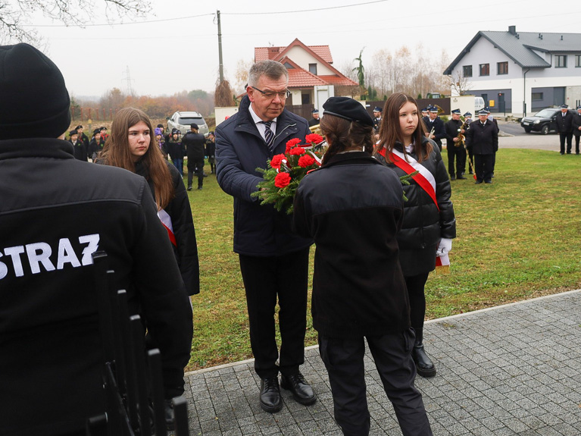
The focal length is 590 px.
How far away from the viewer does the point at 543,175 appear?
55.1 ft

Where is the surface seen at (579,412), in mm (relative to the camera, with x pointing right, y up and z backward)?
(1861, -1252, -3757)

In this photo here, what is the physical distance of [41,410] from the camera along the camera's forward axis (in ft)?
6.01

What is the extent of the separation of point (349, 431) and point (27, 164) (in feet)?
7.25

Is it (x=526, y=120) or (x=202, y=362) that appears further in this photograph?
(x=526, y=120)

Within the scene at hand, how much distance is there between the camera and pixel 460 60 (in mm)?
70158

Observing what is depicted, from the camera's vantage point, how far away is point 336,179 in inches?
121

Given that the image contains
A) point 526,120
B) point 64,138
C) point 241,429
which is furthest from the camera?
point 526,120

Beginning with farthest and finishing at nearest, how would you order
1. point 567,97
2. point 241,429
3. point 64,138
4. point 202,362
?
point 567,97, point 202,362, point 241,429, point 64,138

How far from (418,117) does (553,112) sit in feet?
120

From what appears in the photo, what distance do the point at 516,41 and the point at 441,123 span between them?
2179 inches

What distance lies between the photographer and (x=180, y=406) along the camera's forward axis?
1045mm

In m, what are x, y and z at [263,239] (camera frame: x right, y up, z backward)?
(-0.18, -0.15, -3.99)

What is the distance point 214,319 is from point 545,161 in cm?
1776

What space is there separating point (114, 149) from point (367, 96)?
168ft

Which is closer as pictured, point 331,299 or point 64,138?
point 64,138

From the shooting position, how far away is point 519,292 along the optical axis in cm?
629

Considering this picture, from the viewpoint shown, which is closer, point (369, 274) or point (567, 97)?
point (369, 274)

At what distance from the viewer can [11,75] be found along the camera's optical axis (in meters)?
1.78

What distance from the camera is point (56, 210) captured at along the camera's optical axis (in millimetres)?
1759

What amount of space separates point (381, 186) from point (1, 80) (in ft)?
6.22

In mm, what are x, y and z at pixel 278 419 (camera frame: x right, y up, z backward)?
(-80, -1337, -3917)

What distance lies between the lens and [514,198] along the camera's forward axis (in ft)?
42.7
